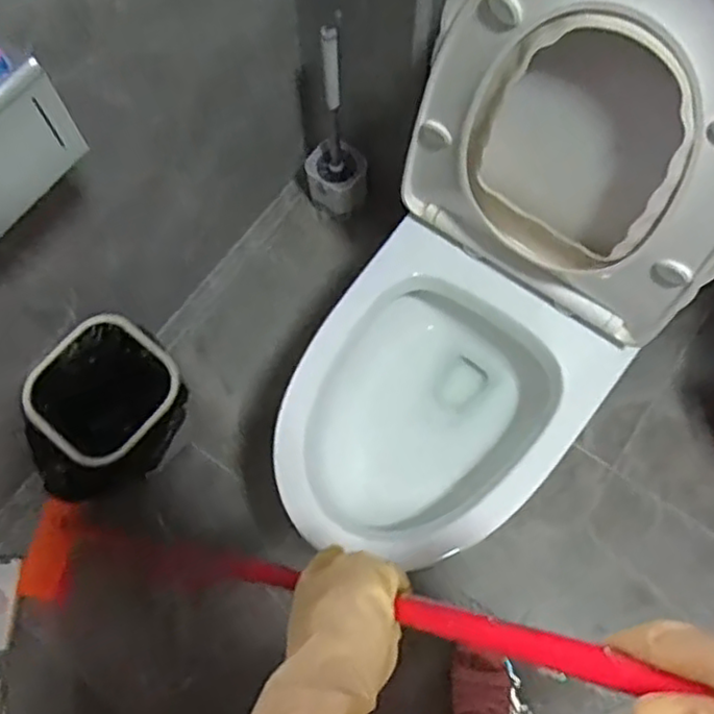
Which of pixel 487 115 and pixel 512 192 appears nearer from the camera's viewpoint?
pixel 487 115

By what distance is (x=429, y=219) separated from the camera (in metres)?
0.980

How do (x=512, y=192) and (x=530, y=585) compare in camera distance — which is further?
(x=530, y=585)

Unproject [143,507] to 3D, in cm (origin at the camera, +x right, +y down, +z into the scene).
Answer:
(-36.3, 25.5, 120.5)

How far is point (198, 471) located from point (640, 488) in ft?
2.556

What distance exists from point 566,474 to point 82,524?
2.681ft

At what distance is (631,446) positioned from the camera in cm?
124.8

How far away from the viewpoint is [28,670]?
1.139 meters

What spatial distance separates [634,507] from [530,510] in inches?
7.49

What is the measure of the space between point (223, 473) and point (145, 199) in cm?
48.7

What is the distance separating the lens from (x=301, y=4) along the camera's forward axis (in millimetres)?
1130

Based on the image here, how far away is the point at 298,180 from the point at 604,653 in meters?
1.250

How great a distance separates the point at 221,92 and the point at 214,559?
777 millimetres

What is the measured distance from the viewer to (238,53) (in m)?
1.105

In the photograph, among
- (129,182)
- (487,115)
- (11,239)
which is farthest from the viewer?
(129,182)

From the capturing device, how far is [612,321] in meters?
0.922

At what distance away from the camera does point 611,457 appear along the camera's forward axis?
1290 mm

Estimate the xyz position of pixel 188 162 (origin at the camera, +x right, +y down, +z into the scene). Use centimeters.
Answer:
(-27.3, -31.5, 115.1)

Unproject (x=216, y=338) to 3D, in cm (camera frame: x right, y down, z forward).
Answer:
(-26.5, -3.5, 134.1)

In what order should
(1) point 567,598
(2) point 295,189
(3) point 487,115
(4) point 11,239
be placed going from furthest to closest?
(2) point 295,189 > (1) point 567,598 > (4) point 11,239 > (3) point 487,115

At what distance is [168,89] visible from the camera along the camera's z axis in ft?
3.333

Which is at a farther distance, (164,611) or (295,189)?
(295,189)

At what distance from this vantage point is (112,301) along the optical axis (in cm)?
117.9
